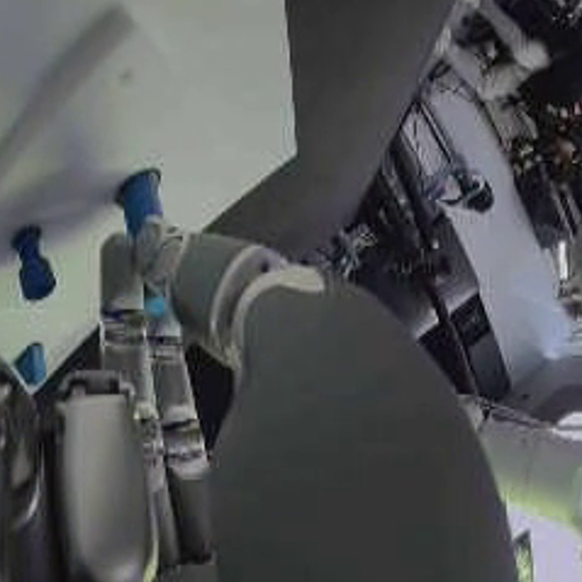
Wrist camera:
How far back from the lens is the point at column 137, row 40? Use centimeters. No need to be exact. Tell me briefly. The point at column 137, row 40 sits 8 cm from the camera.
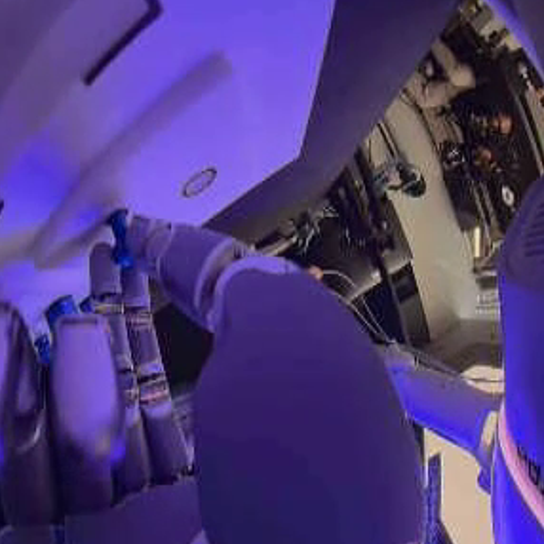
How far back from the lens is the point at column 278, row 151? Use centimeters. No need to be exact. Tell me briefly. The point at column 278, row 151 sits 20 cm from the camera.
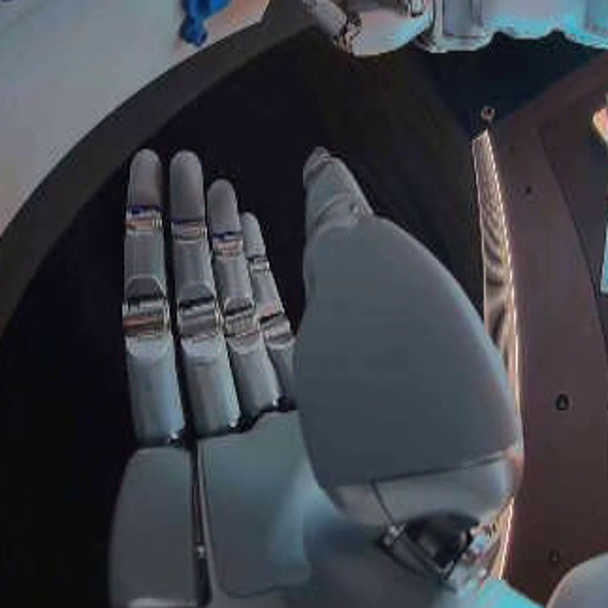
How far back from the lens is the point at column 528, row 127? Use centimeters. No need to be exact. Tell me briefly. The point at column 528, row 127 sits 168 cm from the camera.
